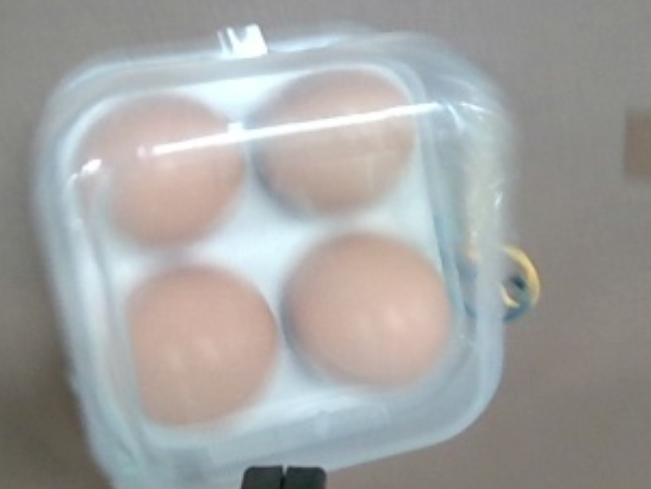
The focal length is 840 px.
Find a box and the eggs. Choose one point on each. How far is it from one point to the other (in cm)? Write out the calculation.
Box: pixel (91, 410), depth ≈ 21.3 cm
Eggs: pixel (367, 309), depth ≈ 21.0 cm
Difference in the image plane ≈ 7.5 cm
Depth difference = 21.3 - 21.0 = 0.3 cm
Total distance = sqrt(difference in the image plane^2 + depth difference^2) = sqrt(7.5^2 + 0.3^2) = 7.5 cm
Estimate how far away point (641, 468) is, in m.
0.279
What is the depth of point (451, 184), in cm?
26.3
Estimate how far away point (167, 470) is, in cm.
21.8
